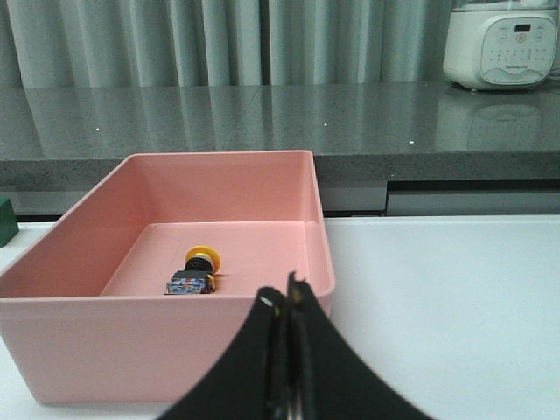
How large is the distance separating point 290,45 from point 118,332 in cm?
99.3

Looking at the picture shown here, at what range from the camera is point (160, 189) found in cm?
57.6

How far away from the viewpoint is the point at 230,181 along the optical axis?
57.3 cm

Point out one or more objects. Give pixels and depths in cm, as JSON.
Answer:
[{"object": "white appliance", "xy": [500, 44], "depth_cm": 86.1}]

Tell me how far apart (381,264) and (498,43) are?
24.39 inches

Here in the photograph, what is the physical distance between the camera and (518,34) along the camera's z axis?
85.2cm

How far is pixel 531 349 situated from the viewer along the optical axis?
36.5 centimetres

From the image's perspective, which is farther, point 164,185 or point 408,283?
point 164,185

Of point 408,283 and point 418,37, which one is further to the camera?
point 418,37

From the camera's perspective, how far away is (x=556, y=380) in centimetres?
33.4

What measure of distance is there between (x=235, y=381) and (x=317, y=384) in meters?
0.013

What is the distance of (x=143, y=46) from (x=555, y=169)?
980mm

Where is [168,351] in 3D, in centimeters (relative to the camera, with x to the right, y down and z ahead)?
(-7.5, 10.4, 29.9)

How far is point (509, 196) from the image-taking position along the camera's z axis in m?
0.591

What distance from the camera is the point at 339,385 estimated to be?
69mm

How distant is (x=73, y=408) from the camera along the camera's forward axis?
32.4 centimetres

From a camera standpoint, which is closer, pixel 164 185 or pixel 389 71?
pixel 164 185

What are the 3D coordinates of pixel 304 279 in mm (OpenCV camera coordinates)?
(29, 86, 464)
